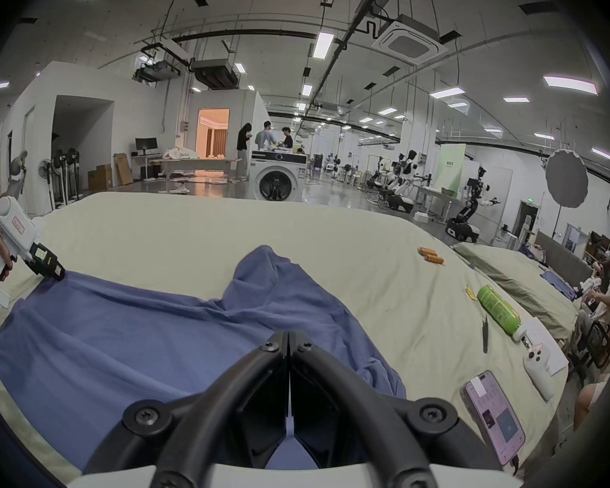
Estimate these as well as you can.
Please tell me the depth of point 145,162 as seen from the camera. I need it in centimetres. 427.5 cm
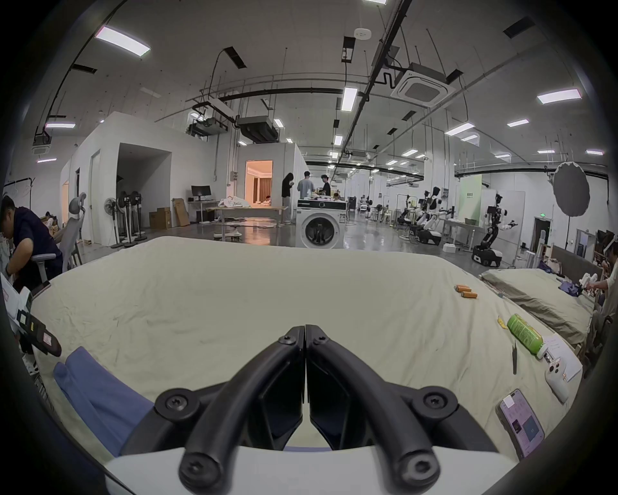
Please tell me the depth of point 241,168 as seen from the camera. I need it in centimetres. 666.5 cm
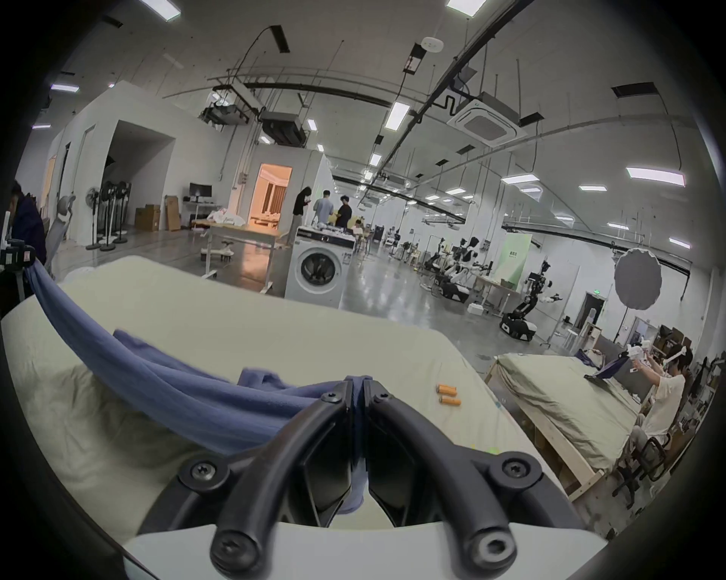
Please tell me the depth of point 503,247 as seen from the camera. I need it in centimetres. 492.4 cm
